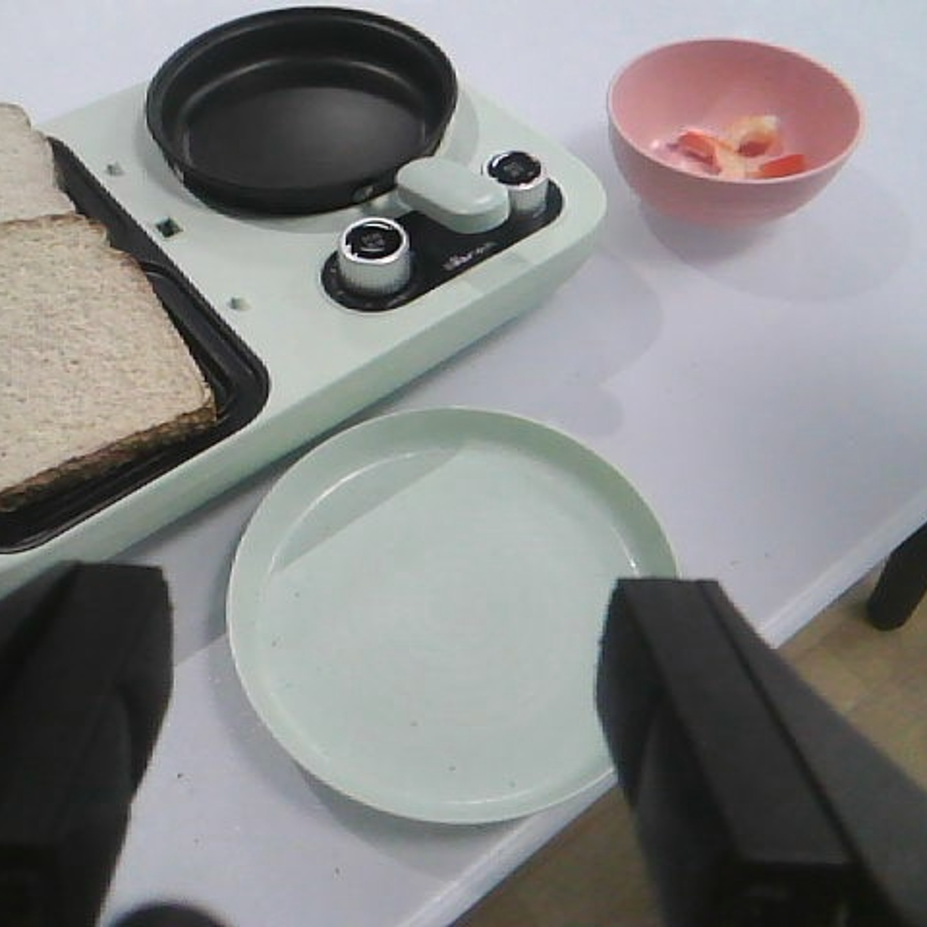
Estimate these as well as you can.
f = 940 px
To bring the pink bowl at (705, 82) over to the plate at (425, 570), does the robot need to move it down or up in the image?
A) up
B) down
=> B) down
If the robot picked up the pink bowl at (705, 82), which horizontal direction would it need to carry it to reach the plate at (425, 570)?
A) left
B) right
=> A) left
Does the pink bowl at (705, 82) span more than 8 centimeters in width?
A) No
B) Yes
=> B) Yes
